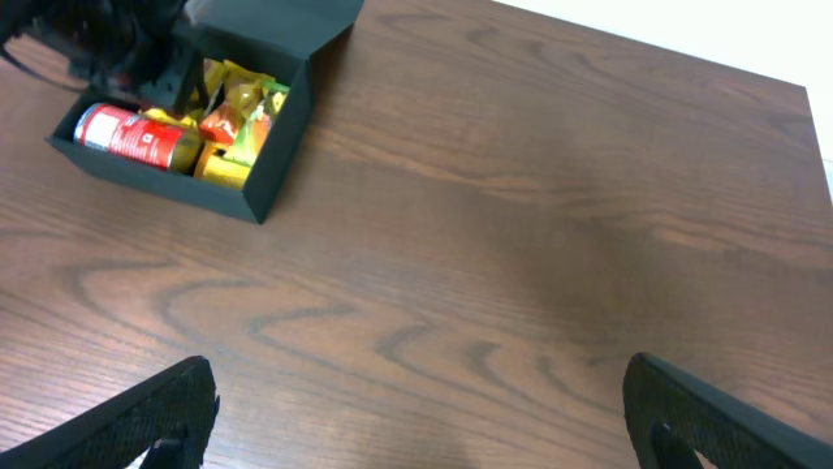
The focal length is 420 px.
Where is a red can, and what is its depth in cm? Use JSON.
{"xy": [113, 130], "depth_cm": 42.1}
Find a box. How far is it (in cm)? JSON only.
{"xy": [293, 28], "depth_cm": 59.3}
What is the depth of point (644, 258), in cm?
52.2
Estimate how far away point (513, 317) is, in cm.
47.2
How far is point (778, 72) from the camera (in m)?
0.680
